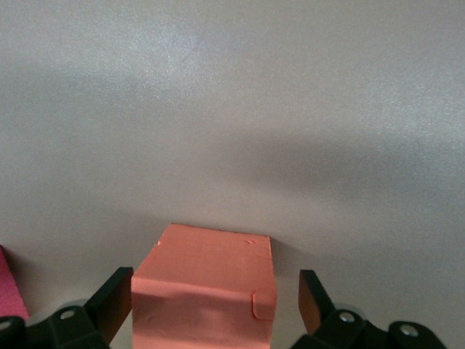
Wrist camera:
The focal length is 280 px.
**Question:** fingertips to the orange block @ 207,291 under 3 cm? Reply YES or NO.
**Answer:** NO.

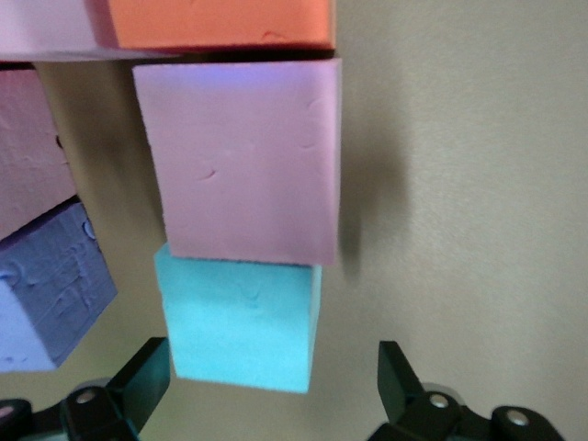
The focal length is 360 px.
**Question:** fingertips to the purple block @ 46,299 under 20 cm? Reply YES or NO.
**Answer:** YES.

